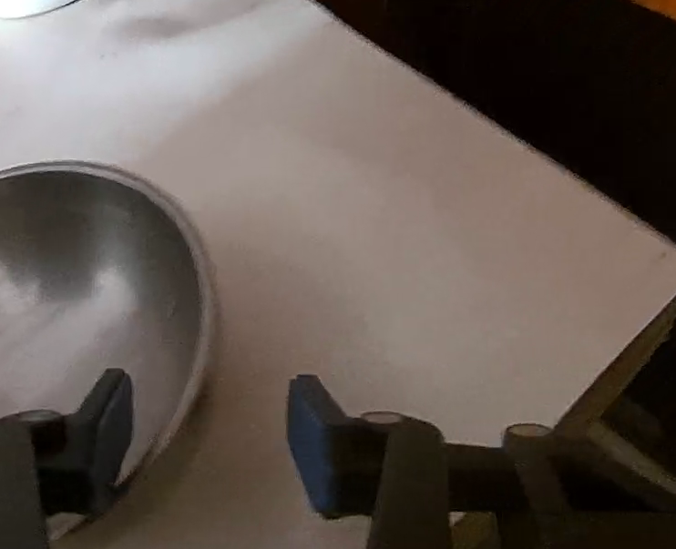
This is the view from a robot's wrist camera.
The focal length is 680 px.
* **depth to the surface at 209,55:** 29.7 centimeters
* **real distance the surface at 138,517 to the surface at 583,524:** 13.3 centimeters
* **the surface at 209,55 / the surface at 265,5 distance:** 4.4 centimeters
* **viewer distance to the surface at 265,5:** 31.6 centimeters
* **Euclidean the surface at 475,456–the surface at 190,195:** 17.8 centimeters
* **distance from camera to the surface at 475,456:** 9.1 centimeters
* **nearer the camera, the surface at 138,517 or the surface at 190,195:** the surface at 138,517
